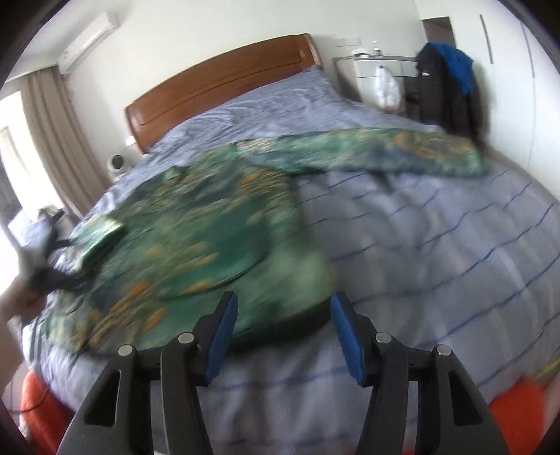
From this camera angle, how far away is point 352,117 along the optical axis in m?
0.630

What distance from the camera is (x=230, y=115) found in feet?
4.707

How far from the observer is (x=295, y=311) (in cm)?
16.6

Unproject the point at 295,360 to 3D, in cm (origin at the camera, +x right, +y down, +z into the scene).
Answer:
(1.3, 11.1, 17.0)

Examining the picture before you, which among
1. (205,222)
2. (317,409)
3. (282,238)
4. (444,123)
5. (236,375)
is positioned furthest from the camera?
(444,123)

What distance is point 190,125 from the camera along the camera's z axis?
1.467 metres

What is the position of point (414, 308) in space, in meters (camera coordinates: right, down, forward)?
(0.128, 0.068, 0.169)

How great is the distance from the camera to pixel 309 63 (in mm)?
1644

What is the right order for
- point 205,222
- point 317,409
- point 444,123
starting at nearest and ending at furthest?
point 317,409 → point 205,222 → point 444,123

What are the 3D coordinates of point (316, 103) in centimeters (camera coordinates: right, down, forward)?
(22.3, -82.3, 111.8)

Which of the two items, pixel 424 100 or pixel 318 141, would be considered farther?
pixel 424 100

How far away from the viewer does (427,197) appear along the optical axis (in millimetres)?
262

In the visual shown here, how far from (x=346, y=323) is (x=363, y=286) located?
0.411 ft

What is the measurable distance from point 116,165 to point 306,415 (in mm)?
2574

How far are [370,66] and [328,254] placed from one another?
208.9cm

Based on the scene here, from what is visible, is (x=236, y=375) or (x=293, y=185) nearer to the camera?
(x=236, y=375)

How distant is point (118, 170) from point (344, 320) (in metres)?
2.540

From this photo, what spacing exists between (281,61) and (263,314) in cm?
228.2

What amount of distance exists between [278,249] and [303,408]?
0.521 feet

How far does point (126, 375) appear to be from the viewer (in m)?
0.047

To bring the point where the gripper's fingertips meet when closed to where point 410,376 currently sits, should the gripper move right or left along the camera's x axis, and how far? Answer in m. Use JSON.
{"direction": "right", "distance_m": 0.048}

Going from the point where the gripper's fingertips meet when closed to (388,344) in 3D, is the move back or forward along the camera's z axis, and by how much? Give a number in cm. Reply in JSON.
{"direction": "back", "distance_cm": 6.3}

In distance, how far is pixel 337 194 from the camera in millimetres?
319

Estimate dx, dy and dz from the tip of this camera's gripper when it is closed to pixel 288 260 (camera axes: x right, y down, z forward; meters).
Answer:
(0.007, -0.015, 0.075)

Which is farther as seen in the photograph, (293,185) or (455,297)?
(293,185)

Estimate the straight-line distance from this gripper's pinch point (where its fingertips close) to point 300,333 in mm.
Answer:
75

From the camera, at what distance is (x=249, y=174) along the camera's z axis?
378 millimetres
